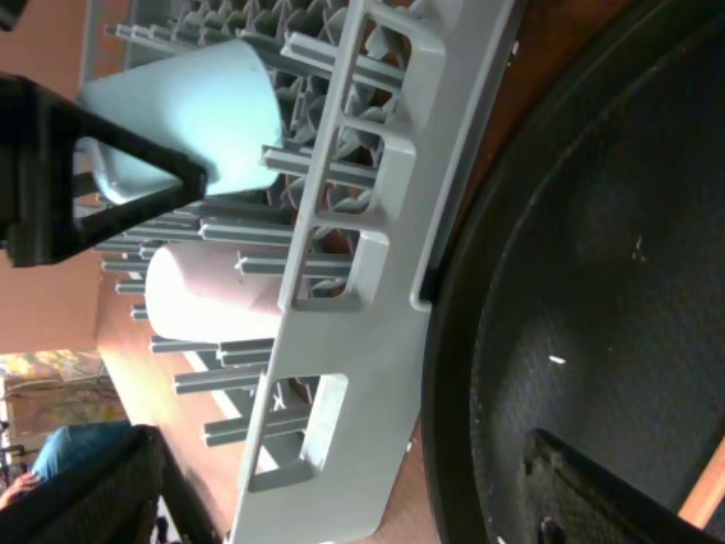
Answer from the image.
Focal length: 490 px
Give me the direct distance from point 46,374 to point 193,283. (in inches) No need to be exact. 98
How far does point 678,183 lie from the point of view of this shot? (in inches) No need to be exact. 7
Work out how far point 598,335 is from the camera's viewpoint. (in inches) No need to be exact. 8
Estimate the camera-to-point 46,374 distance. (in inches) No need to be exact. 89
